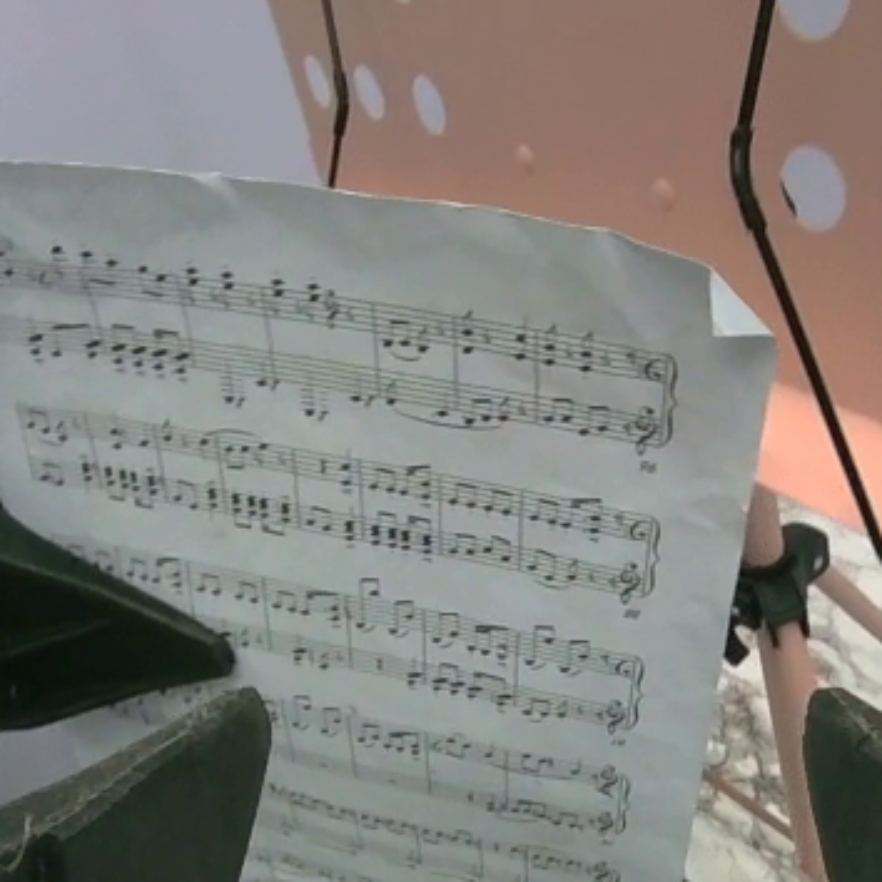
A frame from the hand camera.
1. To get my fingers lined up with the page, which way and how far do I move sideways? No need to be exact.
Estimate: 25 mm to the left.
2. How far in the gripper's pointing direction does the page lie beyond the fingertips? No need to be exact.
87 mm along the approach axis.
